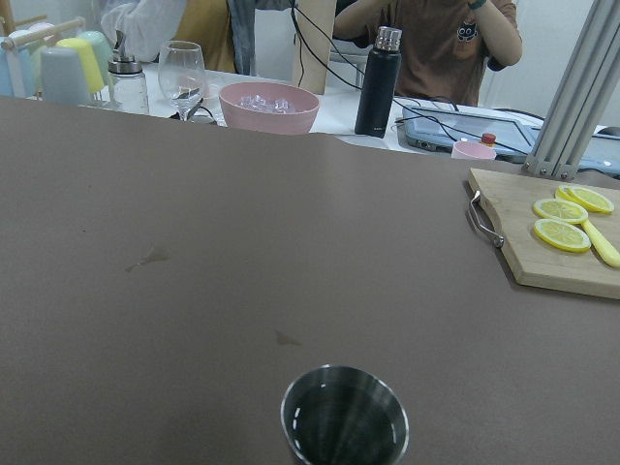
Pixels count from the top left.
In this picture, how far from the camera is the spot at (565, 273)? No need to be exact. 17 in
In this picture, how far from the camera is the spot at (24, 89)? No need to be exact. 29 in
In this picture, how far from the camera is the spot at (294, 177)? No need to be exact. 23 in
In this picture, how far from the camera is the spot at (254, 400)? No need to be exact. 12 in
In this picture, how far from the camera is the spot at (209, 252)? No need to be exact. 17 in
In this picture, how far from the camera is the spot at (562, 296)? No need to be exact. 17 in
